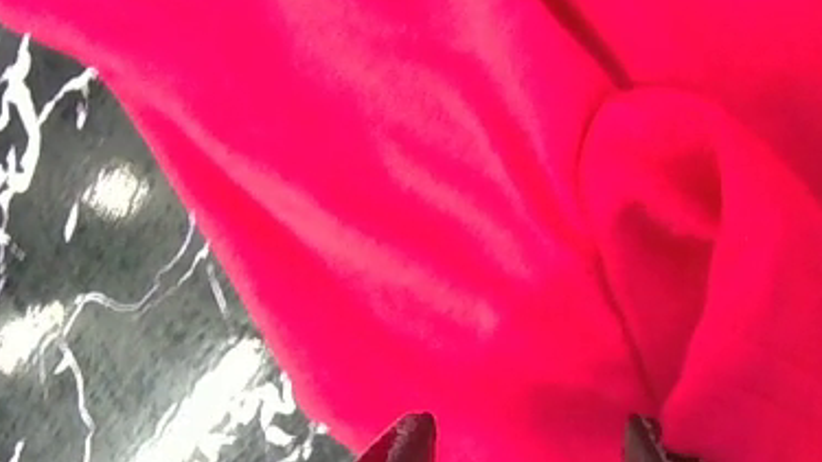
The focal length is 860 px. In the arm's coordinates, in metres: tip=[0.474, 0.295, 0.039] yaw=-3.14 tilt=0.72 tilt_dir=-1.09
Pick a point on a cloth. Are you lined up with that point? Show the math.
Cloth: pixel (524, 434)
Going straight down, the gripper lands at: (555, 408)
Offset right in the image ≈ -0.006 m
Offset up in the image ≈ -0.006 m
Image right, in the arm's axes = (cos(yaw), sin(yaw)) = (cos(-3.14), sin(-3.14)) = (-1.000, -0.002)
Image up, in the arm's axes = (-sin(yaw), cos(yaw)) = (0.002, -1.000)
Move = offset right × image right + offset up × image up = -0.006 × (-1.000, -0.002) + (-0.006) × (0.002, -1.000) = (0.006, 0.006) m
Goal = tip + move = (0.474, 0.295) + (0.006, 0.006) = (0.480, 0.301) m
Length of the move = √(0.006² + 0.006²) = 0.008 m
Lined up (within 0.02 m)? 0.008 < 0.02, so yes
